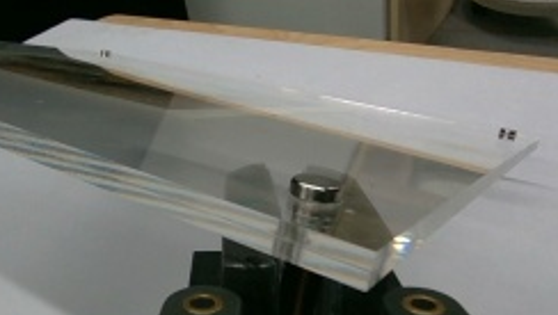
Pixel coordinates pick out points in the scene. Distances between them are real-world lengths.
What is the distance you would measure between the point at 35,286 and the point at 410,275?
0.648ft

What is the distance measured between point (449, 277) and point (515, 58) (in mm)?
240

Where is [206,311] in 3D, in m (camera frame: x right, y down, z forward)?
(-0.010, 0.022, 0.067)

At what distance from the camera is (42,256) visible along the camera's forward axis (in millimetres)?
277

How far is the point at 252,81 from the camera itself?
413 mm

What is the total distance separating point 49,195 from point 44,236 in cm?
4.3

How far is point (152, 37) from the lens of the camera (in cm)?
52.8

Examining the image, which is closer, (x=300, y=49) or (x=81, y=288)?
(x=81, y=288)

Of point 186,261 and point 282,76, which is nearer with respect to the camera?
point 186,261

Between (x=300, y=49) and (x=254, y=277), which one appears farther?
(x=300, y=49)

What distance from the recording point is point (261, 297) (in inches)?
3.08

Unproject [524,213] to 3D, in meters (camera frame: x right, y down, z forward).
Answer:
(0.123, 0.029, 0.259)

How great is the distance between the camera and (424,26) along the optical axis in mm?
1671

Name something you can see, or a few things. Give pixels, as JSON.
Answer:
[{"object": "cap", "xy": [316, 195]}]

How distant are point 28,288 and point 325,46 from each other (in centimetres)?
30.7

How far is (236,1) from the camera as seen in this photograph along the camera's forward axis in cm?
165.8

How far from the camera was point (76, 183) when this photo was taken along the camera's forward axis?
0.331 metres

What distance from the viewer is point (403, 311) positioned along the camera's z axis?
0.069 meters
